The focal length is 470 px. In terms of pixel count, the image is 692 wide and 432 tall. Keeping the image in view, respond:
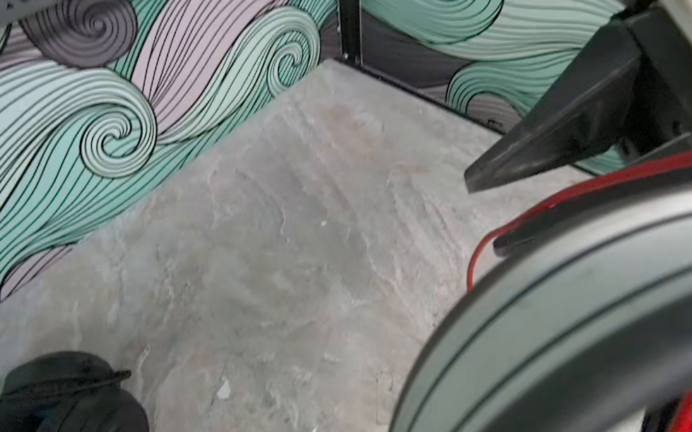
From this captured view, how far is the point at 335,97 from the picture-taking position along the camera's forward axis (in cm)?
87.6

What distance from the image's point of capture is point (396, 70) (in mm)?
958

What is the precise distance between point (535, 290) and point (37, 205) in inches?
28.56

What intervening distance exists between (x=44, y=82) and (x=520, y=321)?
679 mm

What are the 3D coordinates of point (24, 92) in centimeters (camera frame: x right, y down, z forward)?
(-36.9, -13.4, 59.3)

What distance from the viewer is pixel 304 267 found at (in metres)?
0.646

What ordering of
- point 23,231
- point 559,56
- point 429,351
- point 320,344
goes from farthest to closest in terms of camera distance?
point 559,56 → point 23,231 → point 320,344 → point 429,351

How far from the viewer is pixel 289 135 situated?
0.815 metres

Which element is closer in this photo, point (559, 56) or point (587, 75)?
point (587, 75)

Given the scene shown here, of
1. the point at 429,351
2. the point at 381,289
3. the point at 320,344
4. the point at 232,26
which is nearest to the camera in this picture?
the point at 429,351

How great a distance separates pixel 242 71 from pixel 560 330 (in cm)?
82.6

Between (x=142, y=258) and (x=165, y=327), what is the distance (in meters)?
0.113

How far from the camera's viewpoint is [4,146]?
601 millimetres

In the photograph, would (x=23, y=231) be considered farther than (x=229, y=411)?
Yes

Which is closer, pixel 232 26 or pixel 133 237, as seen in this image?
pixel 133 237

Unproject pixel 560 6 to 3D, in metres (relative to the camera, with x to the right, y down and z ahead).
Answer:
(0.320, -0.289, 0.678)

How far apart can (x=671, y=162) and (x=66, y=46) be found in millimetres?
658

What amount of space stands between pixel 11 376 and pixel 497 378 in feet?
1.797

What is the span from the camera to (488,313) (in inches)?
2.74

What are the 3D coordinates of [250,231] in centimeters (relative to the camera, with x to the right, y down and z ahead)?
(-13.1, 2.2, 68.9)

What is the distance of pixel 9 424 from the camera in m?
0.473

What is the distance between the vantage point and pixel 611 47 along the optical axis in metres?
0.170

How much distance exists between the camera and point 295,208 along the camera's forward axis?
2.335 ft
